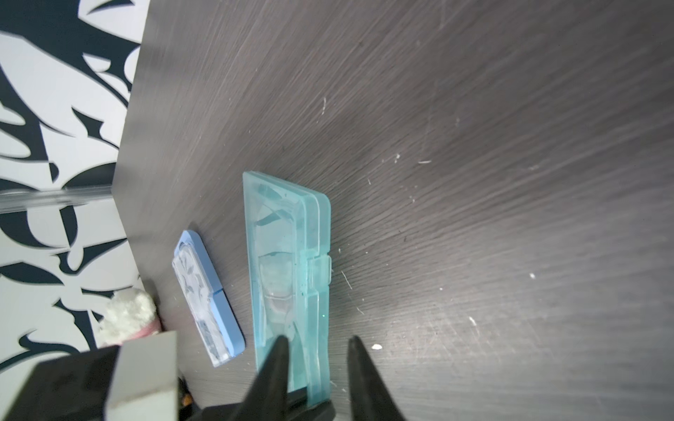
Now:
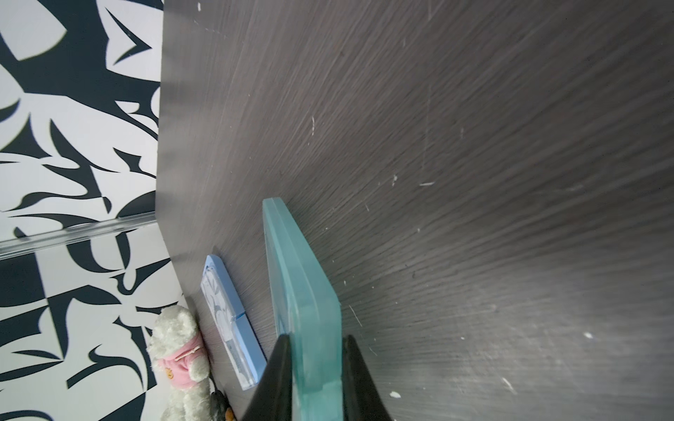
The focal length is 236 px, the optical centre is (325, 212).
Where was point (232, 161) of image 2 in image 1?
[226, 134]
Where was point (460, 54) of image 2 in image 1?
[462, 60]
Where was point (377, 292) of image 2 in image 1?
[370, 256]
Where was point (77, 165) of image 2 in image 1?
[22, 121]
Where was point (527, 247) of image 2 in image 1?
[497, 212]
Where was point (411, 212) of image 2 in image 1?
[409, 185]
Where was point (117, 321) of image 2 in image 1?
[57, 304]
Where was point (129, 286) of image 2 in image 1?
[74, 266]
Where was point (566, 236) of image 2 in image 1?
[524, 203]
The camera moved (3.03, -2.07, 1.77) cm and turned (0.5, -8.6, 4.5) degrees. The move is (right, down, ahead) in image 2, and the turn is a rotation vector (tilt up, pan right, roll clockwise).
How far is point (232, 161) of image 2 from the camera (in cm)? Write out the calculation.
In image 1: (226, 134)
Lens distortion: small
Without the rotation = (226, 134) rotated by (-0.5, 8.6, -4.5) degrees = (260, 146)
Shift in x = 260 − 232 = 28 px
Pixels from centre = 260 − 325 = -65 px
Depth = (focal length × move right − pixels from centre × move ahead) / shift = (236 × 3.03 − (-65) × 1.77) / 28 = (715.08 − (-115.05)) / 28 = 830.13 / 28 = 29.6 cm
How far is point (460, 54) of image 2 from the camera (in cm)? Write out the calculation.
In image 1: (462, 60)
Lens distortion: small, but non-square pixels can throw off triangulation
Depth ≈ 9.9 cm
